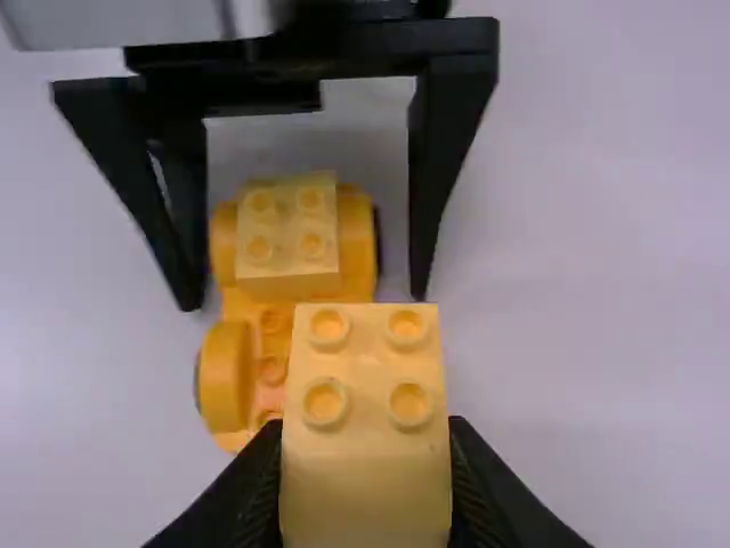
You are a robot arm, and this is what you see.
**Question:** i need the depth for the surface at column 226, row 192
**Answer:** ~19.8 cm

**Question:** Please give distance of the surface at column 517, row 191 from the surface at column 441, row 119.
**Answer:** ~8.2 cm

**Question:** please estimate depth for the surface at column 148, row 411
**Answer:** ~15.7 cm

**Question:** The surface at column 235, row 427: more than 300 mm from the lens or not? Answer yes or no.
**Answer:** no

